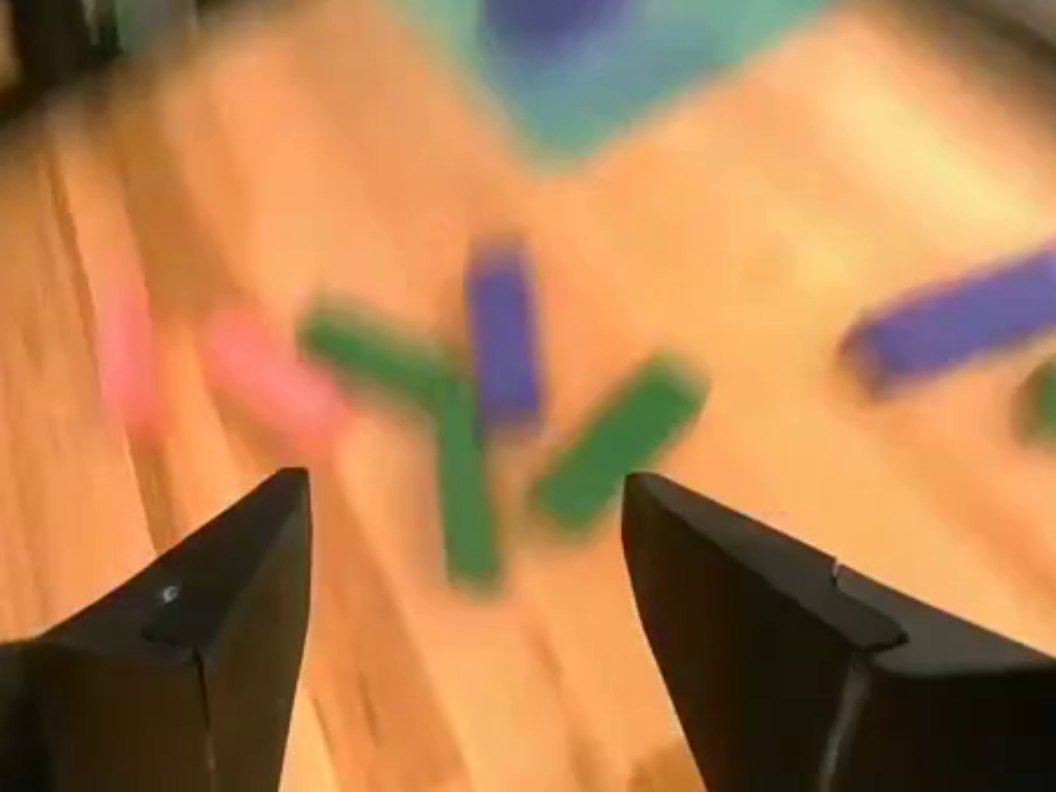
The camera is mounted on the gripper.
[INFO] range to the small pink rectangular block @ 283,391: 326mm
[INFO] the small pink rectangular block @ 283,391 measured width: 35mm
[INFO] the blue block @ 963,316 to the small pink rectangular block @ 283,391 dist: 254mm
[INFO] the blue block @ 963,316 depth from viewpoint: 255mm
